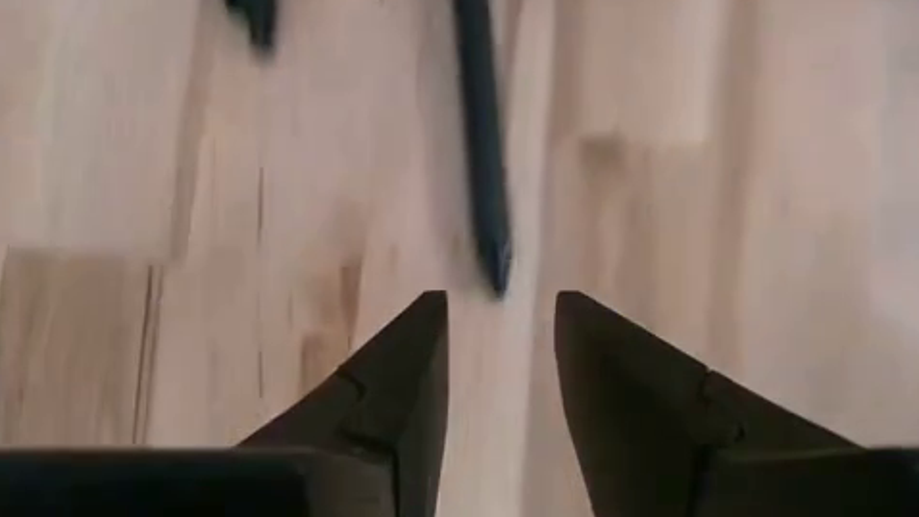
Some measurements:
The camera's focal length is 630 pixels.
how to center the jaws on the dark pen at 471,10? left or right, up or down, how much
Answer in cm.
Left by 0.5 centimeters, up by 4.7 centimeters
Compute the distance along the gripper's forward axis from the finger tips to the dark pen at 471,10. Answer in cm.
7.3 centimeters
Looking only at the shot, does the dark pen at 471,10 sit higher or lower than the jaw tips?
Higher
